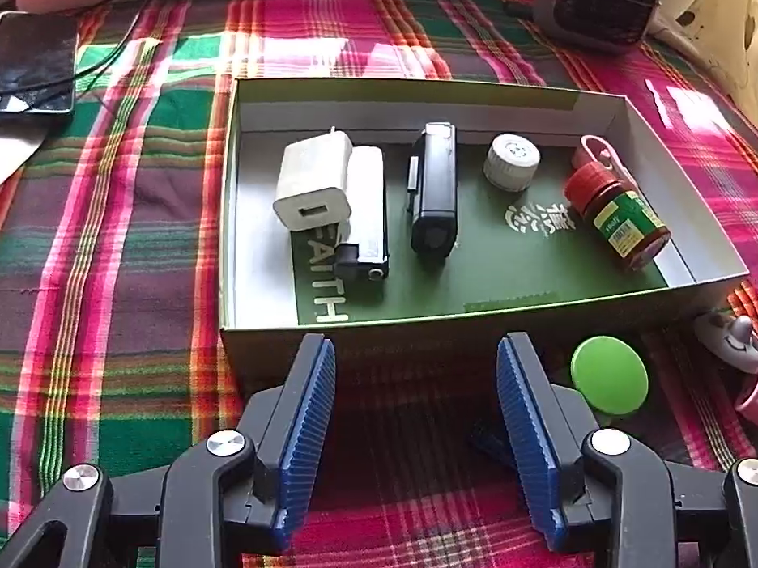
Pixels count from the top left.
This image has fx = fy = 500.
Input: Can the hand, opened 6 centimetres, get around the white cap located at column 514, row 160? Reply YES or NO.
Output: YES.
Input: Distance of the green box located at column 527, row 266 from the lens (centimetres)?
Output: 23.3 centimetres.
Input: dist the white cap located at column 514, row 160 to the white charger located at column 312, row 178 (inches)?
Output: 4.2 inches.
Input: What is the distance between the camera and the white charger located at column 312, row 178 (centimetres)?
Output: 21.1 centimetres.
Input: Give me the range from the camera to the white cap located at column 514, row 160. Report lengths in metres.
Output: 0.256 metres.
